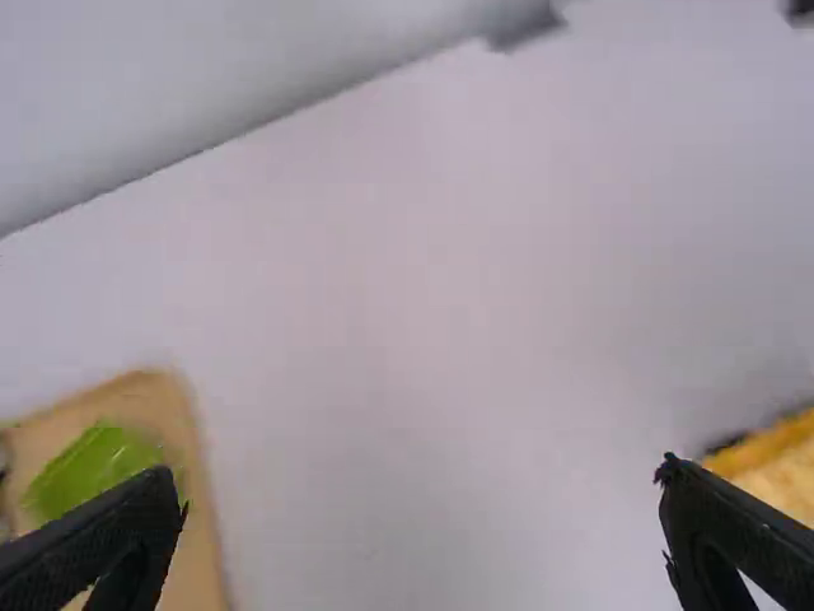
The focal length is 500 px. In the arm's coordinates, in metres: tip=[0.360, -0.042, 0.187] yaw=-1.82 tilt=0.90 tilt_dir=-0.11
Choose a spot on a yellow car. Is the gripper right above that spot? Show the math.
Yellow car: pixel (776, 474)
Spot straight below the gripper: (484, 522)
Gap right in the picture ≈ 0.149 m
Gap up in the picture ≈ 0.018 m
Picture right, in the arm's axes = (cos(yaw), sin(yaw)) = (cos(-1.82), sin(-1.82)) = (-0.247, -0.969)
Picture up, in the arm's axes = (-sin(yaw), cos(yaw)) = (0.969, -0.247)
Move = gap right · picture right + gap up · picture up = 0.149 · (-0.247, -0.969) + 0.018 · (0.969, -0.247) = (-0.019, -0.149) m
Target = tip + move = (0.360, -0.042) + (-0.019, -0.149) = (0.341, -0.191) m
Distance to move = √((-0.019)² + (-0.149)²) = 0.150 m
Lined up (within 0.02 m)? 0.150 ≥ 0.02, so no
